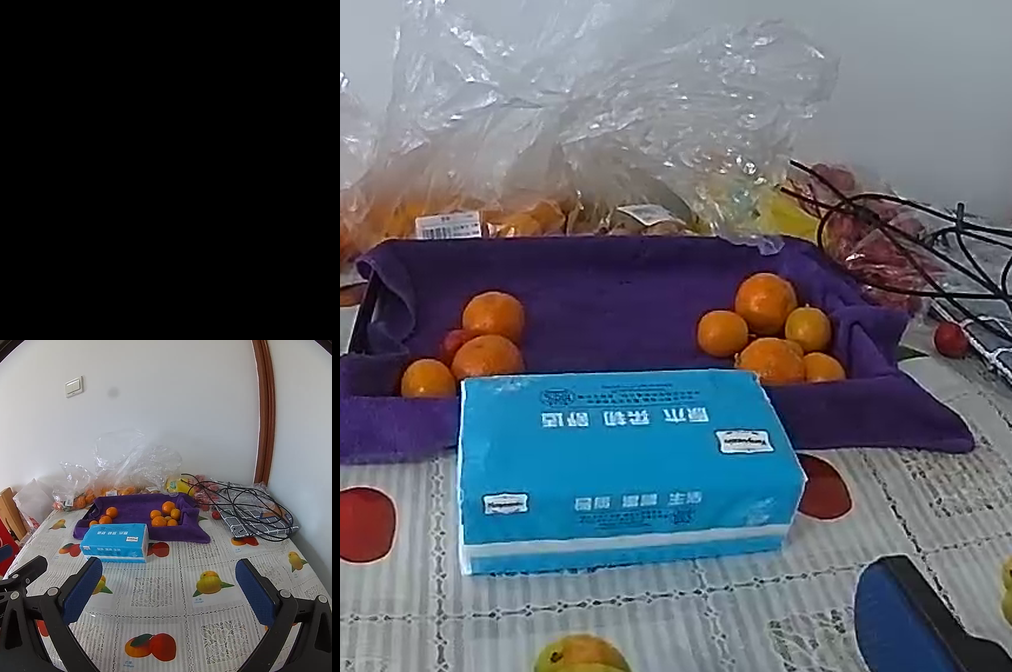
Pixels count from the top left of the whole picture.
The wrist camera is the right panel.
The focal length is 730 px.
### Distance, the blue tissue pack at pixel column 625, row 468 to the purple cloth at pixel column 596, row 275?
A: 7.0 inches
B: 10.8 inches
C: 25.9 inches
D: 16.7 inches
B

### I'm about to grab the blue tissue pack at pixel column 625, row 468. How wide is it?
A: 6.3 inches
B: 3.7 inches
B

### I need the length of the blue tissue pack at pixel column 625, row 468.
A: 9.7 inches
B: 3.8 inches
C: 6.0 inches
C

### Which has more distance from the camera: the purple cloth at pixel column 596, row 275 or the blue tissue pack at pixel column 625, row 468?
A: the blue tissue pack
B: the purple cloth
B

